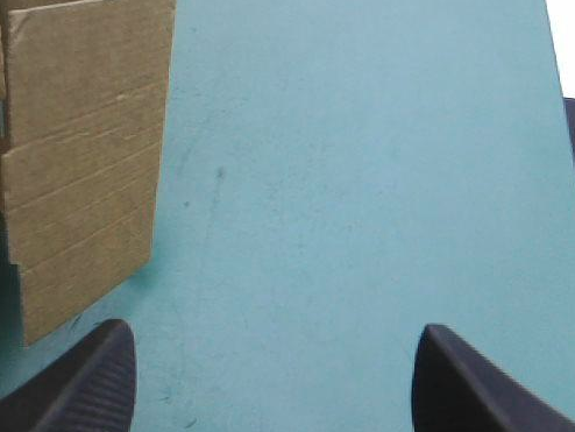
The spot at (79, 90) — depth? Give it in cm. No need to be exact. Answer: 25
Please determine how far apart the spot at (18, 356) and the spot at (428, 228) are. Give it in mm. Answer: 316
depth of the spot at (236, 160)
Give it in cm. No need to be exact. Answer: 46
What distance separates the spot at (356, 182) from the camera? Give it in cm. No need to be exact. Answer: 48
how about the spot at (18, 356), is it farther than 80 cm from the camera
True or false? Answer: False.
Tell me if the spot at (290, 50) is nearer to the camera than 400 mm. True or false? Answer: False.
